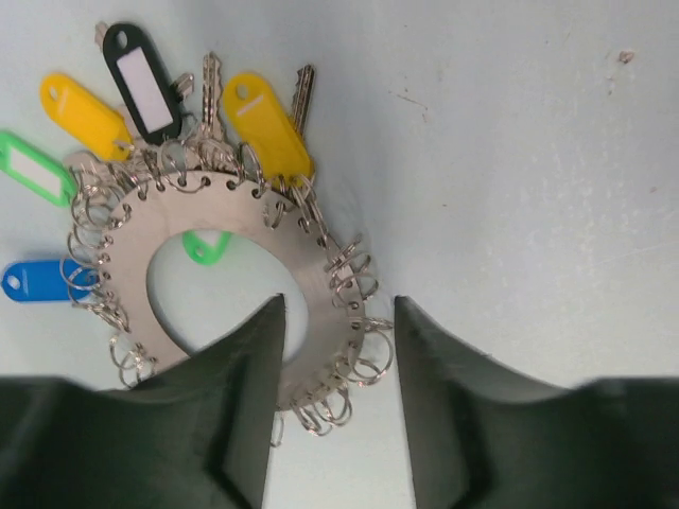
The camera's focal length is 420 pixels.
For reaching the yellow key seen at column 98, row 126, does the blue-tagged key seen at column 29, row 281 go up or down in the picture?
Up.

In the picture, do the jaws of the gripper sit to the left or to the right of the blue-tagged key seen at column 29, row 281?
Right.

Please indicate whether the yellow key seen at column 98, row 126 is to the right or left of the gripper jaws in the image.
Left.

